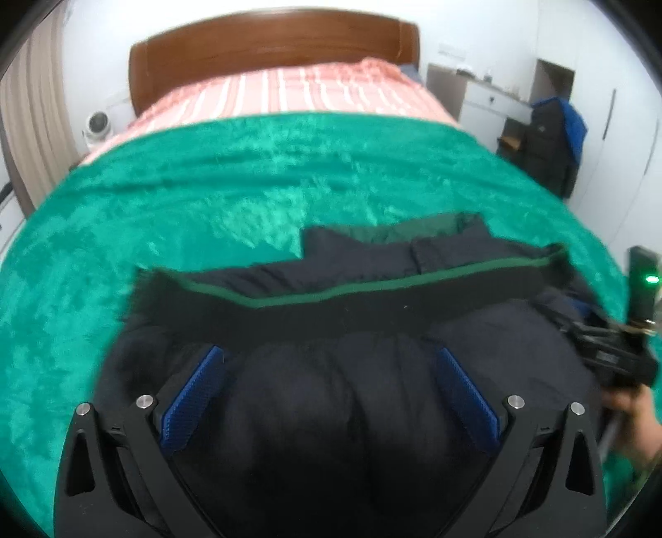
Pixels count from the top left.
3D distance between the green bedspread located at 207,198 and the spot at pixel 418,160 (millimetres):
390
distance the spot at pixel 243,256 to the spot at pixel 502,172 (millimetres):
585
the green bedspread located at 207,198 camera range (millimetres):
327
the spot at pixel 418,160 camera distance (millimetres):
449
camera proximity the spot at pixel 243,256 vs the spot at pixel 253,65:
spot at pixel 243,256
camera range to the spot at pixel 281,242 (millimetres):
272
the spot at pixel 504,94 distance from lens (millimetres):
1010
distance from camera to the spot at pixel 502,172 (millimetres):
468
